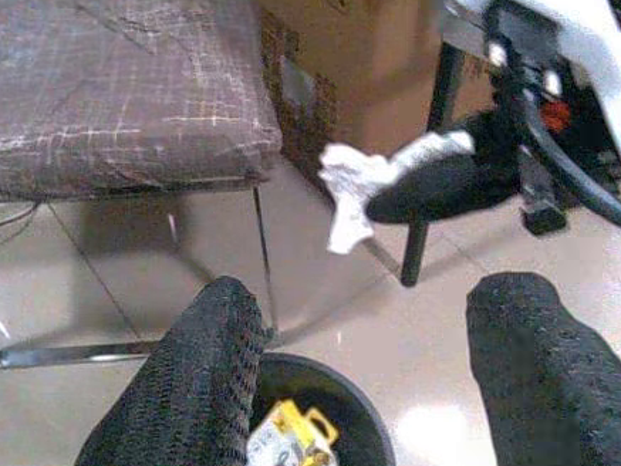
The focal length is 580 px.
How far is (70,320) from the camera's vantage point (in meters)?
0.919

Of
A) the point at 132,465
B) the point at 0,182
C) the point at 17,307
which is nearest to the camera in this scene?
the point at 132,465

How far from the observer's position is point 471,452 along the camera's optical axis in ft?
2.609

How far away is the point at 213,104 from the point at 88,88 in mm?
143

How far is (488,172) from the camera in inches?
8.27

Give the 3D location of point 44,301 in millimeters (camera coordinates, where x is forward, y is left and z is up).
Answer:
(936, 433, -113)

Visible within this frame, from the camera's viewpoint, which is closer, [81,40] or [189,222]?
[81,40]

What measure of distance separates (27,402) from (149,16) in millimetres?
567

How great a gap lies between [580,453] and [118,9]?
80.8 cm

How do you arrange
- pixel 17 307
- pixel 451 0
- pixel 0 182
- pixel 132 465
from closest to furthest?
pixel 132 465 < pixel 451 0 < pixel 0 182 < pixel 17 307

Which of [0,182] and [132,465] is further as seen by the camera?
[0,182]

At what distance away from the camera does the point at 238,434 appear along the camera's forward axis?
80 millimetres

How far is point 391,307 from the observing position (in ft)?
3.088

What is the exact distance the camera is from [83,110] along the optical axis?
611 millimetres

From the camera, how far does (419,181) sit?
228mm

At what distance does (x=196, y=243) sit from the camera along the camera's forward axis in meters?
1.023

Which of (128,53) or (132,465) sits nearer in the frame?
(132,465)

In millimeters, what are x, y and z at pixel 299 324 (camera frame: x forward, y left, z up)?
(918, 19, -147)

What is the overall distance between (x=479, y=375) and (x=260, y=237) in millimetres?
640

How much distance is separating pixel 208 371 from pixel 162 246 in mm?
976

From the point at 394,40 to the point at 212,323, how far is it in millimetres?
800

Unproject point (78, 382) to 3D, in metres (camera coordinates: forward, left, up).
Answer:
(0.851, 0.345, -0.224)

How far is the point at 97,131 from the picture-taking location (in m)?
0.587
